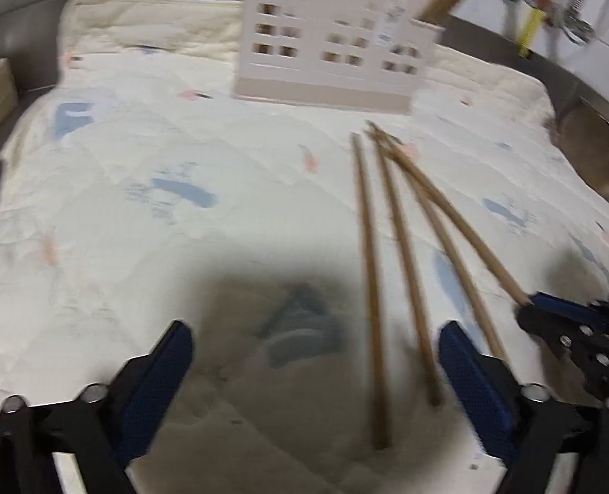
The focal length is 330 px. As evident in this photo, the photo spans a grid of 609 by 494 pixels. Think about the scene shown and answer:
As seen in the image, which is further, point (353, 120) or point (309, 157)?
point (353, 120)

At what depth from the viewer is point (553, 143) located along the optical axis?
37.6cm

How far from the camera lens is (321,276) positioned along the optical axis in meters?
0.166

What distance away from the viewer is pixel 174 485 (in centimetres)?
9.2

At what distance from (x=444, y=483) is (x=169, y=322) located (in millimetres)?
141

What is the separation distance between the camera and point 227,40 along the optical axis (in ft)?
0.946

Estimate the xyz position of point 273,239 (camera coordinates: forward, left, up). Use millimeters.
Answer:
(177, 17, 4)

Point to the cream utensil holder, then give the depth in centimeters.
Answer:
[334, 55], 24.9 centimeters

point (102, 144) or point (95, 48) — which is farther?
point (95, 48)

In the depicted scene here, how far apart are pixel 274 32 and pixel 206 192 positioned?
149 mm

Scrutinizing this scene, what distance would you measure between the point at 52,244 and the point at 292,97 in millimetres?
228

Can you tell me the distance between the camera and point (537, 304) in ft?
0.514

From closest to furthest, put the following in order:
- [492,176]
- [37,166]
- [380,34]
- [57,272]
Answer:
[57,272], [37,166], [380,34], [492,176]

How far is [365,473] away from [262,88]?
0.942 ft

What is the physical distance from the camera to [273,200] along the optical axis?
0.642 ft

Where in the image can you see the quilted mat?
(109,221)

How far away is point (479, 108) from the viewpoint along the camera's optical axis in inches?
14.69

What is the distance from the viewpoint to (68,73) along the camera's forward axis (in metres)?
0.244

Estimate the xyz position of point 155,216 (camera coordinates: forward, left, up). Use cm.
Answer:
(17.1, 8.4, 1.6)
